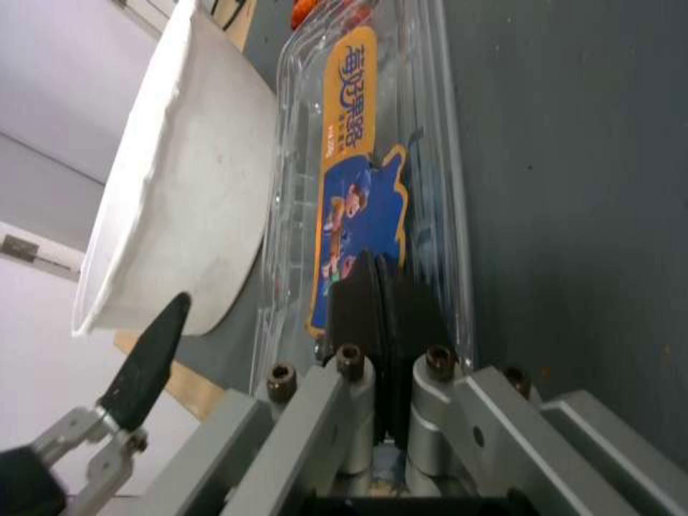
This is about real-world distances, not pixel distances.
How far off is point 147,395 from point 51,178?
90.9 cm

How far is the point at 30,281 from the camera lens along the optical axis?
58.2 centimetres

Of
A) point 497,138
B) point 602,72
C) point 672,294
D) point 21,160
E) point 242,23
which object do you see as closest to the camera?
point 672,294

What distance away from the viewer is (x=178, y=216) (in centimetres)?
22.0

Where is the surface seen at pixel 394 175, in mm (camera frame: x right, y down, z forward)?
(20, -25, 137)

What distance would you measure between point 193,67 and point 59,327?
23.80 inches

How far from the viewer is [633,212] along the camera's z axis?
0.333ft

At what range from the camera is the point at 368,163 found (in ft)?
0.500

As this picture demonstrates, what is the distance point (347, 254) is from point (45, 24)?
35.13 inches

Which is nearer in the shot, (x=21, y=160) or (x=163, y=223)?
(x=163, y=223)

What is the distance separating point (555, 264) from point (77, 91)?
100.0cm

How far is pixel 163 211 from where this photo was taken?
211mm

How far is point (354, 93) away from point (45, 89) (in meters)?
0.933

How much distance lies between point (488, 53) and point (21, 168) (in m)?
1.015

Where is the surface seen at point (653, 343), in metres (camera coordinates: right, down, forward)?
(0.082, 0.017, 0.091)

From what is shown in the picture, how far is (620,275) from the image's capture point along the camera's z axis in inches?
3.93

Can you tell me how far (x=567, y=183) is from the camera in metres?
0.117

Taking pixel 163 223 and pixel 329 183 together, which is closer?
pixel 329 183

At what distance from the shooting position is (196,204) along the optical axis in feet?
0.740

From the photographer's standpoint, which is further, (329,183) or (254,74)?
(254,74)

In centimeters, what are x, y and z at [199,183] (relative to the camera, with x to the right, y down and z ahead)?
(-9.4, -3.7, 22.5)

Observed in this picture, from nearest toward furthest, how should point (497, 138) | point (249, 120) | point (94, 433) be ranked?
point (497, 138) < point (94, 433) < point (249, 120)

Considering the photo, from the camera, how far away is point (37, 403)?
0.614 metres
